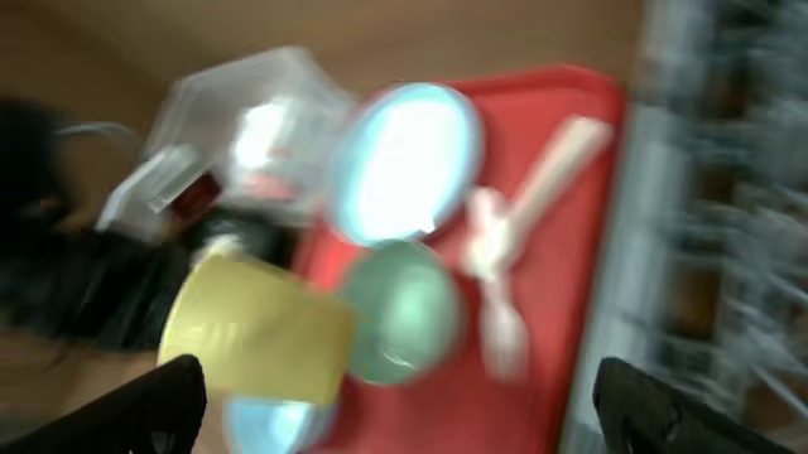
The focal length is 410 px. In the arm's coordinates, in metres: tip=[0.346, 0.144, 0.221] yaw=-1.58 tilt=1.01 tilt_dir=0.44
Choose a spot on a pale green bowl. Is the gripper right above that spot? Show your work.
Pale green bowl: pixel (399, 290)
Where the gripper would land: (598, 402)
Offset right in the picture ≈ -0.152 m
Offset up in the picture ≈ 0.098 m
Picture right, in the arm's axes = (cos(yaw), sin(yaw)) = (cos(-1.58), sin(-1.58)) = (-0.009, -1.000)
Picture up, in the arm's axes = (-sin(yaw), cos(yaw)) = (1.000, -0.009)
Move = offset right * picture right + offset up * picture up = -0.152 * (-0.009, -1.000) + 0.098 * (1.000, -0.009) = (0.099, 0.151) m
Goal = tip + move = (0.346, 0.144) + (0.099, 0.151) = (0.445, 0.295) m
Length of the move = sqrt(0.099^2 + 0.151^2) = 0.181 m
Lined up (within 0.02 m)? 0.181 >= 0.02, so no
